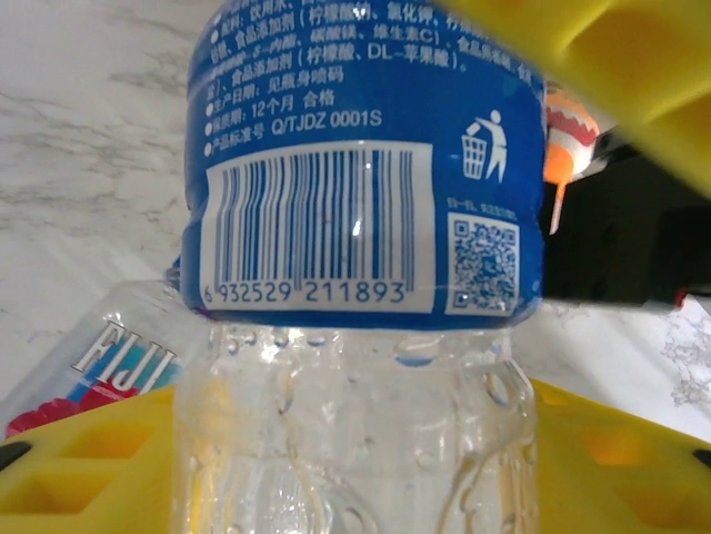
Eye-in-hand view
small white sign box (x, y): not in view
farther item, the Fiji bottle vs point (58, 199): point (58, 199)
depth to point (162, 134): 13.5 in
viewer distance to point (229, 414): 2.6 in
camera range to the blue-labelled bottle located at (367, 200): 2.4 in
